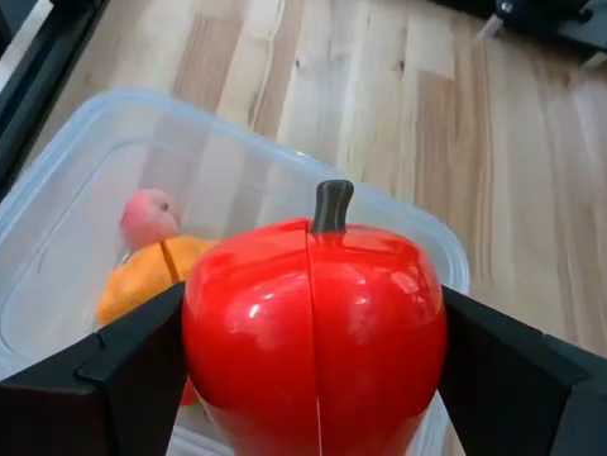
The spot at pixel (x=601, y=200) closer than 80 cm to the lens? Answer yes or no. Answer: yes
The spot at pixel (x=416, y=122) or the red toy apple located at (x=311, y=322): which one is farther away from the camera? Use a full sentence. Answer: For the spot at pixel (x=416, y=122) versus the red toy apple located at (x=311, y=322), the deeper object is the spot at pixel (x=416, y=122).
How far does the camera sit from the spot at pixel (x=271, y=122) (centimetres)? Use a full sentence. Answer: From the viewpoint of this photo, the spot at pixel (x=271, y=122) is 28.1 cm away.
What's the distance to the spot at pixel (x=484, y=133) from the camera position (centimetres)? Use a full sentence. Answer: Looking through the camera, the spot at pixel (x=484, y=133) is about 33.3 cm away.
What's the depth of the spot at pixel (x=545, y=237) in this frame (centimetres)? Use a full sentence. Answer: The spot at pixel (x=545, y=237) is at a depth of 30.6 cm.
